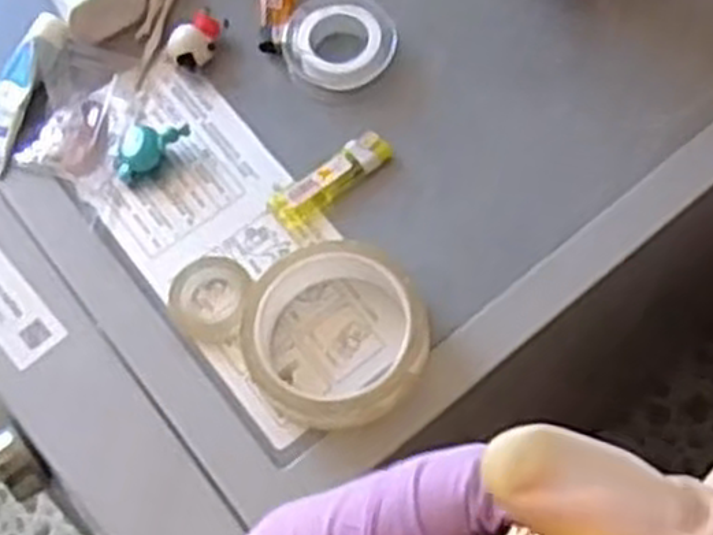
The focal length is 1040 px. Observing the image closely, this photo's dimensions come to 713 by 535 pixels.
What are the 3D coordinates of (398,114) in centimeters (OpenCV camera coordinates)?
(2.6, -9.2, 62.1)

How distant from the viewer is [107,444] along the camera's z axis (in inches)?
22.16

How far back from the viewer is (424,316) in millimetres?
551

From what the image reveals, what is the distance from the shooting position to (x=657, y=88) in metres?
0.617

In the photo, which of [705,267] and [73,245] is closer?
[73,245]

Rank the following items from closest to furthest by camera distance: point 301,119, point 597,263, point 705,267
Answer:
point 597,263 → point 301,119 → point 705,267

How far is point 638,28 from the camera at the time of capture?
634 mm

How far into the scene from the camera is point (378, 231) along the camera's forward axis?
0.597 meters

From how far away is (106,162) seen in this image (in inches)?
24.59

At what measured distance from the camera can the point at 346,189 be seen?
604 millimetres

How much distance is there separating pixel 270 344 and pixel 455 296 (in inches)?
4.15

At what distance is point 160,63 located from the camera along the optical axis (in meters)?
0.651

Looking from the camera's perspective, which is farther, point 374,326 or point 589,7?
point 589,7

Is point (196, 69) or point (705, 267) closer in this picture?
point (196, 69)

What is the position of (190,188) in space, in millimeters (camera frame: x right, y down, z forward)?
(-96, -47, 619)

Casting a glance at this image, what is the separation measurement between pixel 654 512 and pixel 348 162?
46.3 cm

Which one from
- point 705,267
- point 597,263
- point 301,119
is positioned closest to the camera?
point 597,263

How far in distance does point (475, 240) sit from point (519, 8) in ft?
0.523

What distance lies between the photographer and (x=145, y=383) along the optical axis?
57.2cm

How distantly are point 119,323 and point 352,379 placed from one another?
0.441 feet

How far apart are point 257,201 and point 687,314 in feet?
2.147

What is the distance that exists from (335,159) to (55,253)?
0.167 metres

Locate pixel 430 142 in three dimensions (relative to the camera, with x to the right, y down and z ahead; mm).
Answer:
(44, -75, 614)
